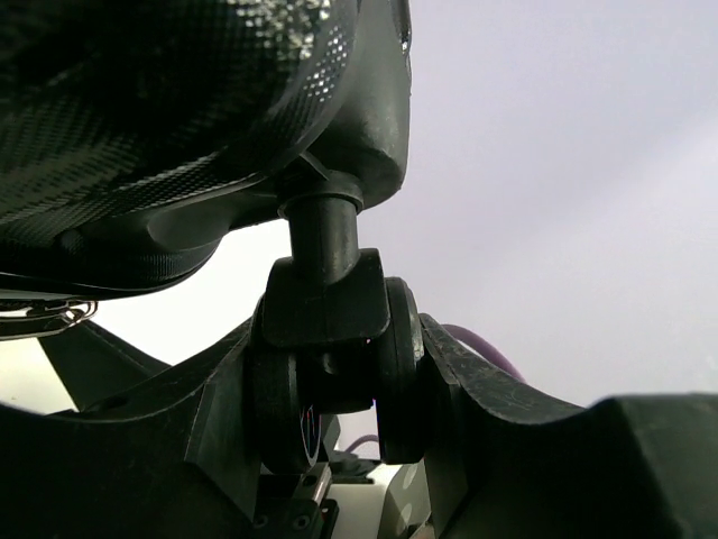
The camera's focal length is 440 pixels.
What is the depth value of the twin caster wheel, in centimeters? -> 11.9cm
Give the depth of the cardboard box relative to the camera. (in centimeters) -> I can't answer that: there isn't a cardboard box in the photo.
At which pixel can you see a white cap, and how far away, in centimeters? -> I don't see the white cap anywhere in the frame.
